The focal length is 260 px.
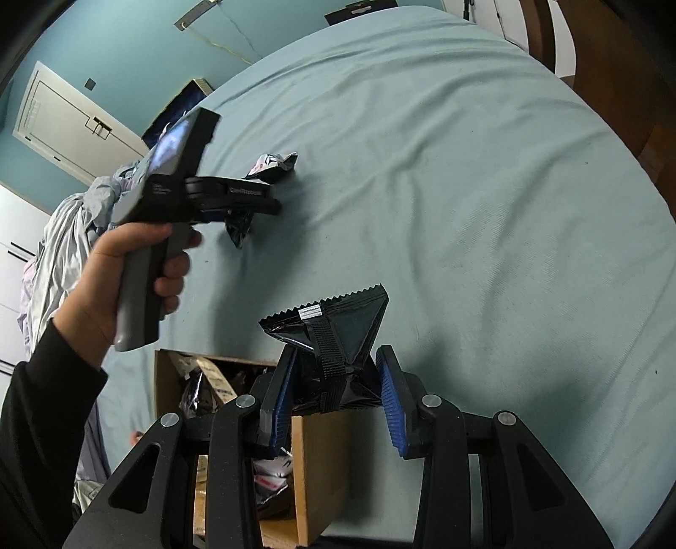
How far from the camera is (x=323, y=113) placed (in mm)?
317

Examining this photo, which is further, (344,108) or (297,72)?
(297,72)

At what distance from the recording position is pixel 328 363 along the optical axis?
0.097m

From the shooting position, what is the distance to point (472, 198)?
193mm

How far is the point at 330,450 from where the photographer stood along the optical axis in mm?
149

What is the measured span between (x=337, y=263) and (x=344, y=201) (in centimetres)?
6.6

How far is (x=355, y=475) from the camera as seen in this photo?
0.553 feet

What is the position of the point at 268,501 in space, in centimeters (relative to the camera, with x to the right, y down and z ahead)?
(-4.5, 14.0, 12.1)

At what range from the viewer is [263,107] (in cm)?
41.0

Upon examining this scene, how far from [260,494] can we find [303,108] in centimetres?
47.2

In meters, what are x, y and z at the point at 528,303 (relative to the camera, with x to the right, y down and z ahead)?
(0.139, 0.013, 0.152)

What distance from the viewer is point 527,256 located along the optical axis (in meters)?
0.160

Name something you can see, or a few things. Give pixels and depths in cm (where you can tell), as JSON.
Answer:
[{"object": "open cardboard box", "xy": [313, 456], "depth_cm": 13.0}, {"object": "white cupboard", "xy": [63, 118]}, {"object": "white packet", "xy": [273, 164], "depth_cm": 27.4}]

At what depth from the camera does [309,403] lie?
0.105m

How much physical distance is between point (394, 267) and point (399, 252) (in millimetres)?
13

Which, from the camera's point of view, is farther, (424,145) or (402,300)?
(424,145)

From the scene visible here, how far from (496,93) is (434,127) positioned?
0.382 feet

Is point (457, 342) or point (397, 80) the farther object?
point (397, 80)
